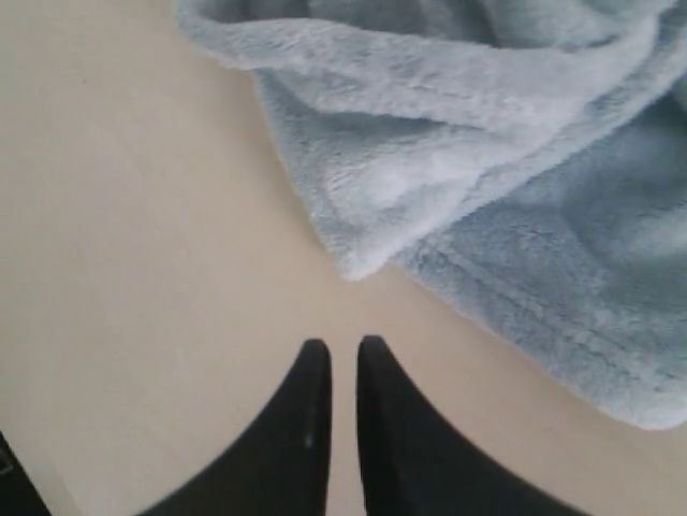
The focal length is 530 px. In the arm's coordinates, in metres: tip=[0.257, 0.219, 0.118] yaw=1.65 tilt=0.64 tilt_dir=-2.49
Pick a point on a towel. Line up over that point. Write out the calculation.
Towel: pixel (515, 194)
Spot straight below the gripper: (437, 354)
Error right in the picture ≈ 0.036 m
Error up in the picture ≈ 0.065 m
Picture right, in the arm's axes = (cos(yaw), sin(yaw)) = (cos(1.65), sin(1.65)) = (-0.079, 0.997)
Picture up, in the arm's axes = (-sin(yaw), cos(yaw)) = (-0.997, -0.079)
Move = error right * picture right + error up * picture up = 0.036 * (-0.079, 0.997) + 0.065 * (-0.997, -0.079) = (-0.068, 0.031) m
New position = tip + move = (0.257, 0.219) + (-0.068, 0.031) = (0.189, 0.250) m
Length of the move = sqrt((-0.068)^2 + 0.031^2) = 0.075 m
Lined up already (within 0.02 m)? 0.075 >= 0.02, so no
